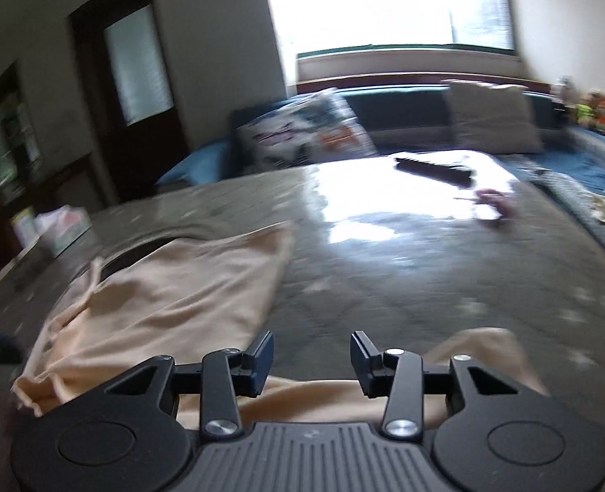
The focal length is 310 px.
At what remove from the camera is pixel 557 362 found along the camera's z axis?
0.155 metres

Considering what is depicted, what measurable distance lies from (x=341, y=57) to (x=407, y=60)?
0.530m

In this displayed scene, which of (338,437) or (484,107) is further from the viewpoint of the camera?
(484,107)

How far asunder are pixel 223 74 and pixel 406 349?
2.033 meters

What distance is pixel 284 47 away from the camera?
5.629 ft

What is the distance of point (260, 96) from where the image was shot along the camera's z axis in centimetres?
181.0

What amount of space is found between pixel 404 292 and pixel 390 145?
1.641 metres

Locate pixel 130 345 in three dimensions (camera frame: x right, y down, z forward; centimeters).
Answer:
(-16.6, 9.3, 25.0)

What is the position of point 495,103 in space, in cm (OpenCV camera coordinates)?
(112.8, -86.6, 141.4)

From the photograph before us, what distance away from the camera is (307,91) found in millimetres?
2019

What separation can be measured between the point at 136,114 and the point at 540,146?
3043 millimetres

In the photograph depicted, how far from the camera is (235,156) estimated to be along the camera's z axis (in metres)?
1.748

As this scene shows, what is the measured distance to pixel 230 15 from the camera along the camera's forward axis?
4.974ft

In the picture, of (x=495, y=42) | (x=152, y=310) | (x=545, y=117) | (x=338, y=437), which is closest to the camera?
(x=338, y=437)

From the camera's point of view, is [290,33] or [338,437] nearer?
[338,437]

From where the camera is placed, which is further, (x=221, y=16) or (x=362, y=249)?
(x=221, y=16)

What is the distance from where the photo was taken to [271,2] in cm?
147.1

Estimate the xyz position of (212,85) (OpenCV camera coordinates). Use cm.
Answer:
(-59.5, -106.5, 177.7)

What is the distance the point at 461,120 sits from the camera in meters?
1.530

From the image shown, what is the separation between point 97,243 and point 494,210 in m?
0.665

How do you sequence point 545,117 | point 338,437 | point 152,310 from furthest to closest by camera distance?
point 545,117
point 152,310
point 338,437

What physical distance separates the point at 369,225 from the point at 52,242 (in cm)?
62.5

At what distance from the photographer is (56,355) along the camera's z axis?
0.240 metres
